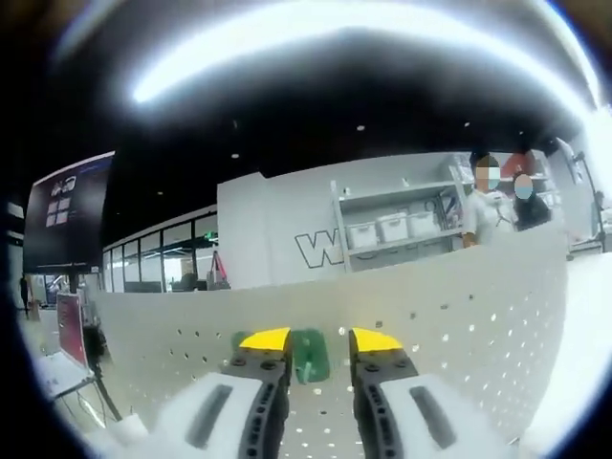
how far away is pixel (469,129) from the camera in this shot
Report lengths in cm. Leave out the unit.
222.1
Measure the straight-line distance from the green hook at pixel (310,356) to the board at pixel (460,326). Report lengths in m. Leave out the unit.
0.117
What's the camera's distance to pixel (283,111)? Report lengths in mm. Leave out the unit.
1861
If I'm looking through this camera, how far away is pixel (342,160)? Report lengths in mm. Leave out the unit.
2844
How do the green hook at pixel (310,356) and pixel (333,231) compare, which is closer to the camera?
green hook at pixel (310,356)
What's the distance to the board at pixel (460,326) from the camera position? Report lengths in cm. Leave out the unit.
11.5
